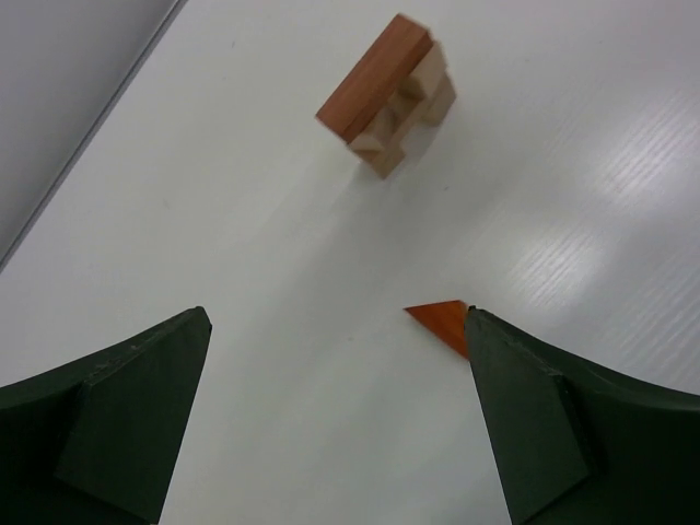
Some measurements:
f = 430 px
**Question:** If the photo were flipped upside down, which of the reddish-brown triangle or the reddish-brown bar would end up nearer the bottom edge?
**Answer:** the reddish-brown bar

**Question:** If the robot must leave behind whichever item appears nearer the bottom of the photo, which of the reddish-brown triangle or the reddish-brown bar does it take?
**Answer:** the reddish-brown bar

